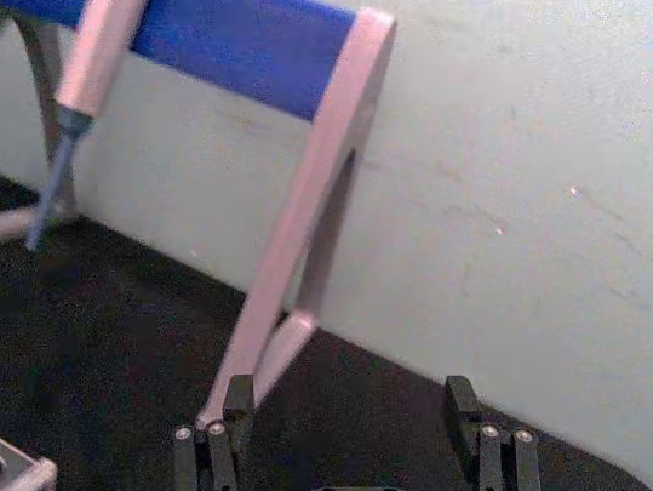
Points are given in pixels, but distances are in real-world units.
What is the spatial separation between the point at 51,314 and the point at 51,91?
19.5cm

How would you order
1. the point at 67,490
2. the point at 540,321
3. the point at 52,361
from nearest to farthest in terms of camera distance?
the point at 67,490 → the point at 52,361 → the point at 540,321

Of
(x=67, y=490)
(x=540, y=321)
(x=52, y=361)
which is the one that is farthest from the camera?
(x=540, y=321)

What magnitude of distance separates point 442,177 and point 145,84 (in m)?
0.294

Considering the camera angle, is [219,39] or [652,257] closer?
[219,39]

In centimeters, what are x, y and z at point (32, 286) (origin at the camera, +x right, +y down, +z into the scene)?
(-24.0, 3.4, 38.8)

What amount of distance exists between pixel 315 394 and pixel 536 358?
19.6 cm

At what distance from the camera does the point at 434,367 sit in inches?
17.53

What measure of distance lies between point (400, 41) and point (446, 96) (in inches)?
2.21

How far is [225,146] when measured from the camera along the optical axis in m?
0.449

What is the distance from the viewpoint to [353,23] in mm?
270

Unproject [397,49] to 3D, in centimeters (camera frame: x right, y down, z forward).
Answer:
(5.7, -15.6, 37.4)

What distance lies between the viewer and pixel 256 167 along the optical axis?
44.7 centimetres

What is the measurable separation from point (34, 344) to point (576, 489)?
1.381ft

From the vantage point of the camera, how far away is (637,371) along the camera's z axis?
1.294ft

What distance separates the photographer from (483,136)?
14.80 inches

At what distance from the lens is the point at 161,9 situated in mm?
300

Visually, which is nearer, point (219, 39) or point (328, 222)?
point (219, 39)

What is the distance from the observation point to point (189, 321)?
1.351 ft

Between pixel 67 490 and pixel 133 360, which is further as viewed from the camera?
pixel 133 360

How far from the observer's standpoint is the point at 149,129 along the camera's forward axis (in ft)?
1.537

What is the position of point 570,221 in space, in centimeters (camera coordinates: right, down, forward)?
(19.3, -1.9, 37.6)

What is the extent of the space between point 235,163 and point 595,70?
30.6 centimetres
